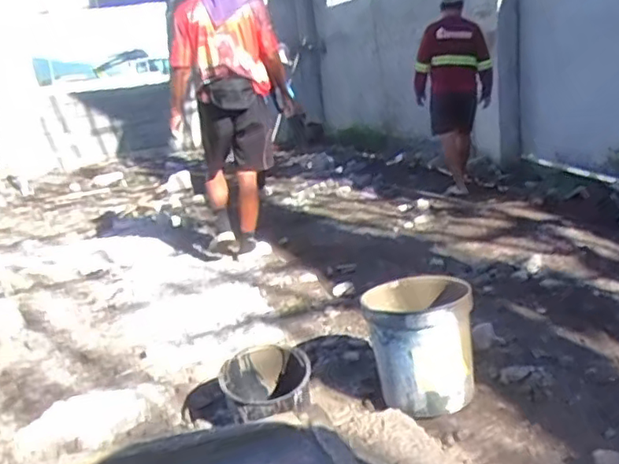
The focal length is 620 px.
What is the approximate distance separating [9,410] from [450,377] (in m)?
1.542

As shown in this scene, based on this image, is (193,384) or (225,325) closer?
(193,384)

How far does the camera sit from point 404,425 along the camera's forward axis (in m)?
1.572

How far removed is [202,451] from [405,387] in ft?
2.142

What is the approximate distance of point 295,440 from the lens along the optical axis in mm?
1466

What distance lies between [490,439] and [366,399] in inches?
16.37

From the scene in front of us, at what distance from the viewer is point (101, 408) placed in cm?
200.6

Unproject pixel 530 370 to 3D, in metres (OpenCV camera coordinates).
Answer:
(0.718, 0.449, 2.020)

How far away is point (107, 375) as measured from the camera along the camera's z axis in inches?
94.79

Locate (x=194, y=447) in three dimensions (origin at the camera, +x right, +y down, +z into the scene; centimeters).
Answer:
(-26.4, 49.8, 143.2)

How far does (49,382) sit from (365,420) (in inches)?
56.57

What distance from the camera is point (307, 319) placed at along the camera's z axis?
2.700 metres

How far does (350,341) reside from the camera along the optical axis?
240.6cm

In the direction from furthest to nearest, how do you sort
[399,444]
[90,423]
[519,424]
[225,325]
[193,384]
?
1. [225,325]
2. [193,384]
3. [90,423]
4. [519,424]
5. [399,444]

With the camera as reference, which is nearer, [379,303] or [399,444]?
[399,444]

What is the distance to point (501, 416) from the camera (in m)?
1.794

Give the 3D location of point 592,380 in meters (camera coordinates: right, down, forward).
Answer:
(0.911, 0.477, 1.999)

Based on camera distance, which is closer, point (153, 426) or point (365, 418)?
point (365, 418)

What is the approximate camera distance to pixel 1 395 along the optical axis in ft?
7.645

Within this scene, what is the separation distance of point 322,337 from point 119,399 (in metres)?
0.840

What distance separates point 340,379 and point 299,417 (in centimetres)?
65.4

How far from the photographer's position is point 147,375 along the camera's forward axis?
234.3cm

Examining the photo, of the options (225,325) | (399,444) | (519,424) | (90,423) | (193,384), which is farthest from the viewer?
(225,325)
